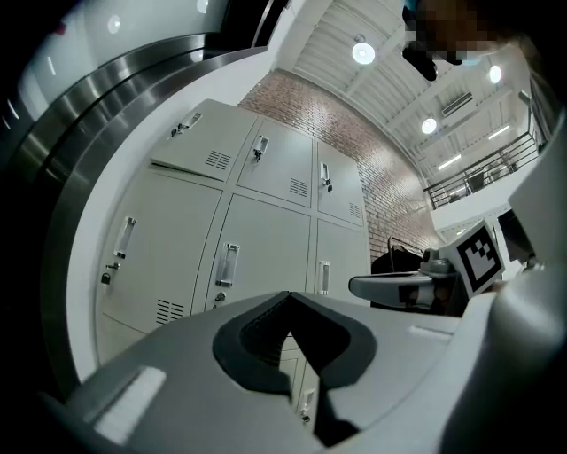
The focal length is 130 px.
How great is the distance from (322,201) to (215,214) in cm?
37.3

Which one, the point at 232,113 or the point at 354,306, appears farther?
the point at 232,113

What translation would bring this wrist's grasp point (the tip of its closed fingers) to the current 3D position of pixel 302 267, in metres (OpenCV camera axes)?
(0.044, 0.072, 0.277)

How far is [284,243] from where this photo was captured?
15.36 inches

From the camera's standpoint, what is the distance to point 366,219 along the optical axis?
582mm

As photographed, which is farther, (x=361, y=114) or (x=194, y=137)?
(x=361, y=114)

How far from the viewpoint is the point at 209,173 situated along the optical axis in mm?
360

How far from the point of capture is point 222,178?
375 millimetres

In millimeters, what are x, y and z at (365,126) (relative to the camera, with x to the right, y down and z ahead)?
(1888, -2333, 2431)

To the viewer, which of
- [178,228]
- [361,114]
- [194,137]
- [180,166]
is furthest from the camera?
[361,114]

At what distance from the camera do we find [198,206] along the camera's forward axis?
0.325 m

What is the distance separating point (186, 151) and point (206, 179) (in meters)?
0.130

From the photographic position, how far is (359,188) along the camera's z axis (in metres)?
0.639

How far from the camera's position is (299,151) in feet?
1.788

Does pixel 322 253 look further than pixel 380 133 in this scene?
No

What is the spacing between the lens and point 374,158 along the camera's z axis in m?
1.892

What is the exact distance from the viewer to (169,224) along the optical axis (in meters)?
0.281

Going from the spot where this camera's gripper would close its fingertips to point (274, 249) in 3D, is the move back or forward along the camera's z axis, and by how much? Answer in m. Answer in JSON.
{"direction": "forward", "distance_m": 0.262}

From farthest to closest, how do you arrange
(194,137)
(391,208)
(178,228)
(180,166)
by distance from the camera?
(391,208) → (194,137) → (180,166) → (178,228)

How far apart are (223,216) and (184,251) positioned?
0.134 meters

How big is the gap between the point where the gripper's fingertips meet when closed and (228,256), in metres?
0.259

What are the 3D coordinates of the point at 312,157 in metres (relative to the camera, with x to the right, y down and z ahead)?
(0.125, -0.312, 0.566)

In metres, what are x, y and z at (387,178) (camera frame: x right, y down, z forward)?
(1.720, -0.787, 1.854)

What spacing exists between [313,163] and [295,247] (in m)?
0.386

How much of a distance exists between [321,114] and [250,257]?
233.6 centimetres

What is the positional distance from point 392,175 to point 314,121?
5.720 feet

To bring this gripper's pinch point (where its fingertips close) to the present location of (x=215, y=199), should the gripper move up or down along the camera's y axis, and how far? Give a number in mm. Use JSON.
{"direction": "up", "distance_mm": 126}
